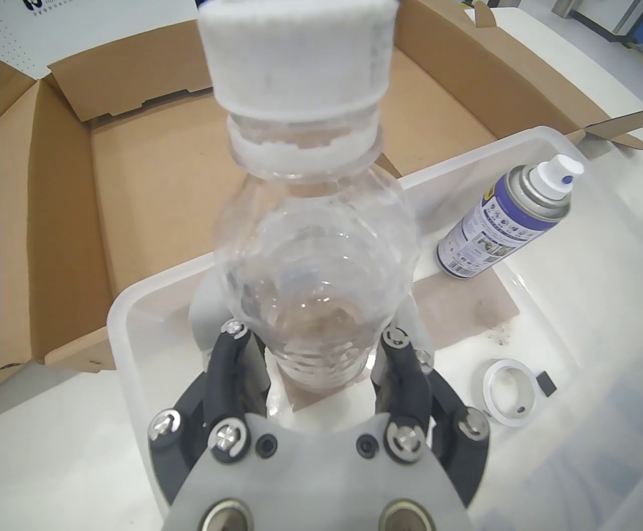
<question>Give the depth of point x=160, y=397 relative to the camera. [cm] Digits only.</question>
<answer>10.3</answer>
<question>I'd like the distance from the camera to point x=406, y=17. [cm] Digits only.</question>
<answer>32.0</answer>
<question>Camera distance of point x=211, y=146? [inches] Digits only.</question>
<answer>10.4</answer>
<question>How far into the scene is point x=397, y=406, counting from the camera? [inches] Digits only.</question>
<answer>2.7</answer>
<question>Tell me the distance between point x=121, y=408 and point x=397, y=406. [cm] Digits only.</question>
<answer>20.9</answer>
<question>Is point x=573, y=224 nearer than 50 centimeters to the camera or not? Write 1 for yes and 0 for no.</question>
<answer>1</answer>
